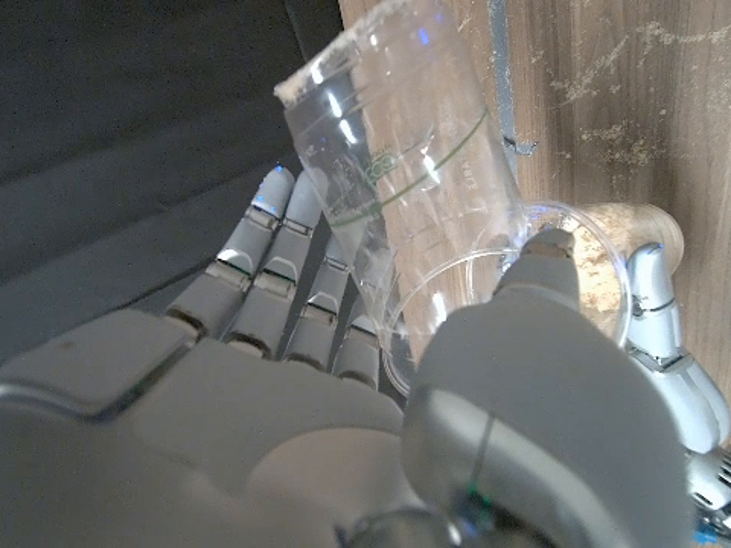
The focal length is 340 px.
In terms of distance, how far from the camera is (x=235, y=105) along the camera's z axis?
48.9 centimetres

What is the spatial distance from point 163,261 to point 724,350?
0.647 m

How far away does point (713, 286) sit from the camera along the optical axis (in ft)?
1.147

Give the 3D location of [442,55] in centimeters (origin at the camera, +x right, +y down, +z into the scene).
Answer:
(2.2, -5.8, 10.2)

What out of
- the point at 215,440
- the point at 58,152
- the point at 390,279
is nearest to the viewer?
the point at 215,440

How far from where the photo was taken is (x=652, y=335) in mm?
184

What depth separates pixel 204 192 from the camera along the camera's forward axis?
1.554 ft

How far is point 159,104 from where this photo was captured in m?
0.431

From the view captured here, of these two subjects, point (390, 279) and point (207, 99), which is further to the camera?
point (207, 99)

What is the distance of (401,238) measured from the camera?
11.4 centimetres

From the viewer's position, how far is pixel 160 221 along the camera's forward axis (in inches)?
17.46

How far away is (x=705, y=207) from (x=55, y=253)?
26.72 inches

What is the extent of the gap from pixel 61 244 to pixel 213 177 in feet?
0.654

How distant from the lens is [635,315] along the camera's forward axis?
0.606 ft

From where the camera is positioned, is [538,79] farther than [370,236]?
Yes

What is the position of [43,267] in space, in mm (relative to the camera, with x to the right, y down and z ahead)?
(-380, -7, 372)

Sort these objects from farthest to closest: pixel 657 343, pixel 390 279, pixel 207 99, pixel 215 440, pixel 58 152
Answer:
pixel 207 99 > pixel 58 152 > pixel 657 343 > pixel 390 279 > pixel 215 440

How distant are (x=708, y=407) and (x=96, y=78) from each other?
1.980 feet

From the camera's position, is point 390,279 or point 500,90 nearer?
point 390,279

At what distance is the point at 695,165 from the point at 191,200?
556 millimetres

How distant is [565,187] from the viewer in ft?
1.347

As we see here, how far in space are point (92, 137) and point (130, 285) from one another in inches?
6.73

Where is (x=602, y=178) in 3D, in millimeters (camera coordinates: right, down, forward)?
(249, -93, 382)
